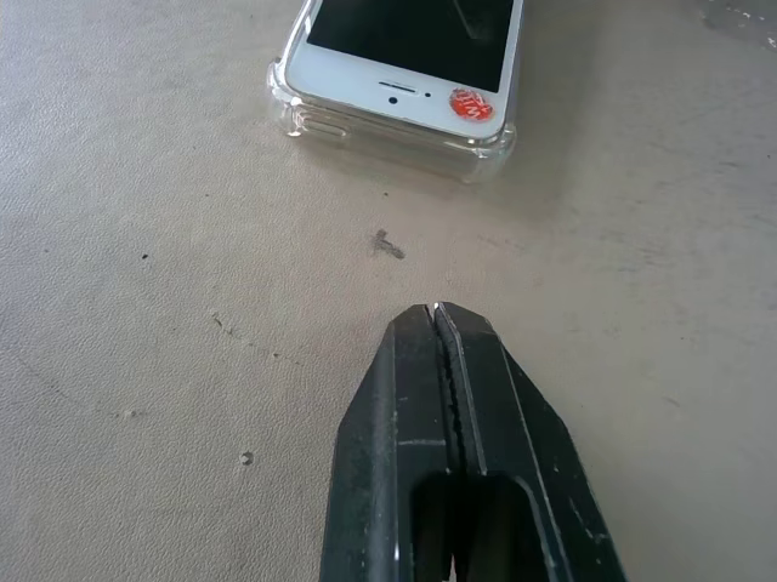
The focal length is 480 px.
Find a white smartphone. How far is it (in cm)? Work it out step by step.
Position in the image: (406, 55)
Endpoints: (267, 76), (515, 92)
Apparent size = √((515 - 267)² + (92 - 76)²) = 249 px
Physical size ≈ 6.7 cm
Depth = focal length × physical size / apparent size = 480 × 6.7 / 249 = 12.9 cm
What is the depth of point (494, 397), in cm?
6.8
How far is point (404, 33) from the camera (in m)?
0.131
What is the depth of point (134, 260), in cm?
10.4
